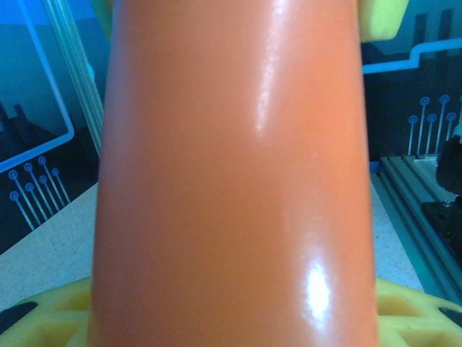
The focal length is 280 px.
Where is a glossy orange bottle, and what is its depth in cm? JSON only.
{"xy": [234, 235], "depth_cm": 4.4}
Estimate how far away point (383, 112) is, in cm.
61.6
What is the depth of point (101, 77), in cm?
72.5
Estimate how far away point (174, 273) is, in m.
0.044
